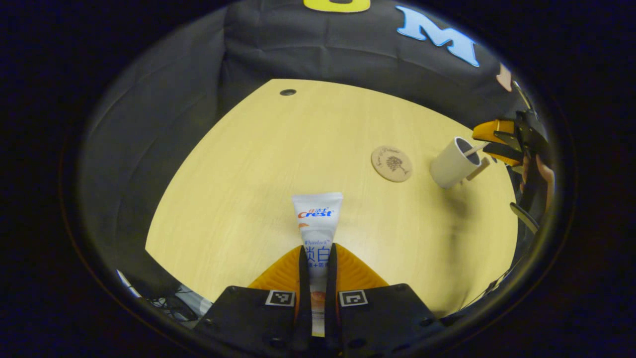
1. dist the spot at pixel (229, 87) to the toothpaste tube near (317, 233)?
1049 mm
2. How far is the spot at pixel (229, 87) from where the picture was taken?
690 mm
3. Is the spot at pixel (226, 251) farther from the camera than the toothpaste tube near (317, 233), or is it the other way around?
the spot at pixel (226, 251)
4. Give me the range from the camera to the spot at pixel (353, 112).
413 mm
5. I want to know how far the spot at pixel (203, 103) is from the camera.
552 mm
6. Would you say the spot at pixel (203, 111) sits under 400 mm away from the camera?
no
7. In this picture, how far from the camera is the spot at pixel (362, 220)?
251 mm
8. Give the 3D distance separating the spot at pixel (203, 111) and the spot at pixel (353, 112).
739 mm
